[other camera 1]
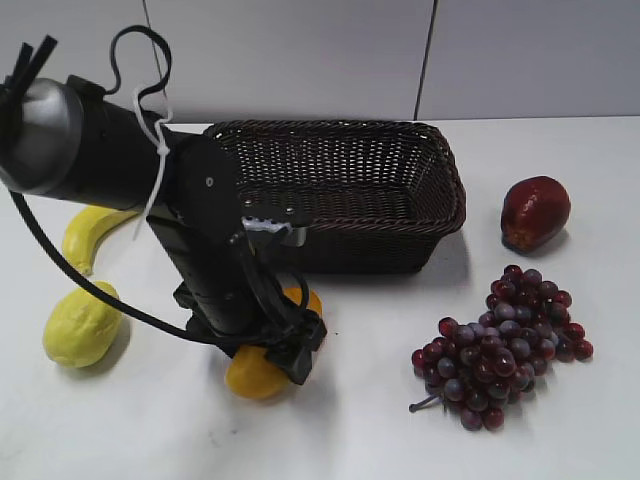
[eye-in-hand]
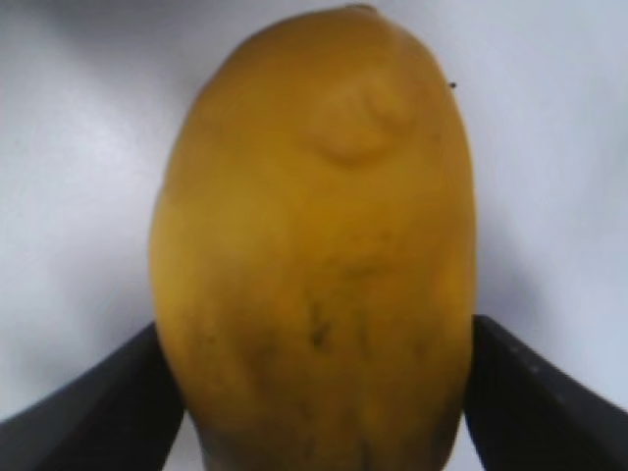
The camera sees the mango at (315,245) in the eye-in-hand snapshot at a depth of 7 centimeters.
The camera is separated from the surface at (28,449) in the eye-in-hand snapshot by 7 centimeters.
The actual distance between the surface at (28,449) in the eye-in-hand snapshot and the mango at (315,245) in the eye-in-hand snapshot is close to 5 centimeters.
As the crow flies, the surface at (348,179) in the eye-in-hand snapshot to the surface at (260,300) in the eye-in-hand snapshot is 2 centimeters.
